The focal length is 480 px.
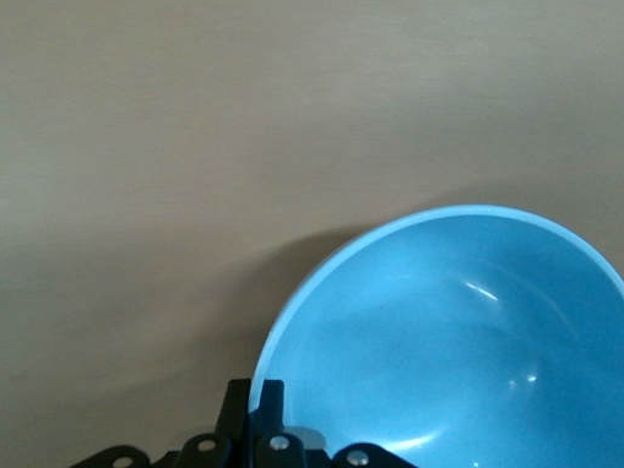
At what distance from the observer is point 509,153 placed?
7.88 inches

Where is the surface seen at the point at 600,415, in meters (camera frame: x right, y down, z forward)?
(0.100, 0.063, 0.171)

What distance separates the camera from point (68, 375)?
0.593 ft

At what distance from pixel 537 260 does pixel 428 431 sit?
0.269ft

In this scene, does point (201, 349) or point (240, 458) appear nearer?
point (240, 458)

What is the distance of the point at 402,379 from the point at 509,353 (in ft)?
0.139

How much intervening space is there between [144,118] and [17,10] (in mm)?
57

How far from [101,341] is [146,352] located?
1.8 cm

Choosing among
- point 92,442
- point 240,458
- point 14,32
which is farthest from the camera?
point 92,442

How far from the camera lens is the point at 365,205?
0.632 ft

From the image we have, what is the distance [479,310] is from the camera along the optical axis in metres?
0.187

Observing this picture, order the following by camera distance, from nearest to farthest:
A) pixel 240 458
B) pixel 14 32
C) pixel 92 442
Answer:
pixel 240 458 → pixel 14 32 → pixel 92 442

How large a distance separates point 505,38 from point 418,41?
1.44 inches

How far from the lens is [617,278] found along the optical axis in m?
0.149

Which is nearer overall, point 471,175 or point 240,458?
point 240,458

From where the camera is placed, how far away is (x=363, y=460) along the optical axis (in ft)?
0.359

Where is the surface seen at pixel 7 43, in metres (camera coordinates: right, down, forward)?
(-0.109, -0.068, 0.162)

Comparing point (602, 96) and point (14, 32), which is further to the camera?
point (602, 96)

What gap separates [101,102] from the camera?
0.559ft

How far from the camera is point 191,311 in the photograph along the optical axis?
0.608 ft

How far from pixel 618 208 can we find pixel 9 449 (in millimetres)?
272

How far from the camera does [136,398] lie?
18.6 cm

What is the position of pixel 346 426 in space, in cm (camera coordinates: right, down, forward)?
(1.3, 7.5, 18.5)
